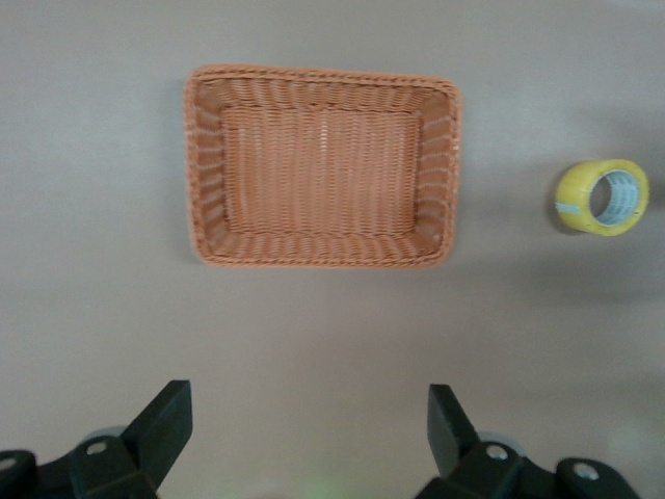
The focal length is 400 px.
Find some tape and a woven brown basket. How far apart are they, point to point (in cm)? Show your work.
Tape: pixel (627, 179), depth ≈ 58.1 cm
Woven brown basket: pixel (319, 166), depth ≈ 56.5 cm
Gap in the image plane ≈ 44.7 cm
Depth gap = 58.1 − 56.5 = 1.6 cm
Distance = √(gap in the image plane² + depth gap²) = √(44.7² + 1.6²) = 44.7 cm
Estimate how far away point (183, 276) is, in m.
0.58
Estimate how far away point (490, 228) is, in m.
0.62
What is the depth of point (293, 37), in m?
0.53
